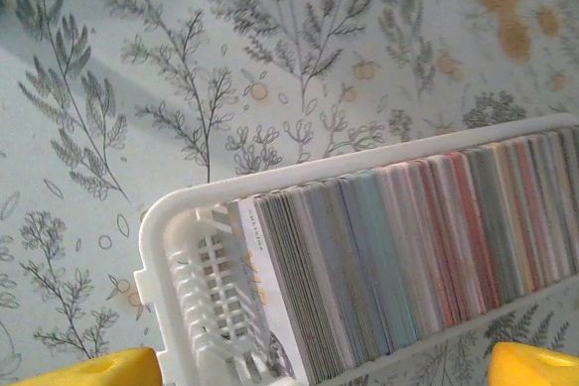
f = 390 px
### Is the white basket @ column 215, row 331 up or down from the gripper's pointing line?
down

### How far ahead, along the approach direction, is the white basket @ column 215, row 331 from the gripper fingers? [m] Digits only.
0.089

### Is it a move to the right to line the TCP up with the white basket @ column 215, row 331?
no

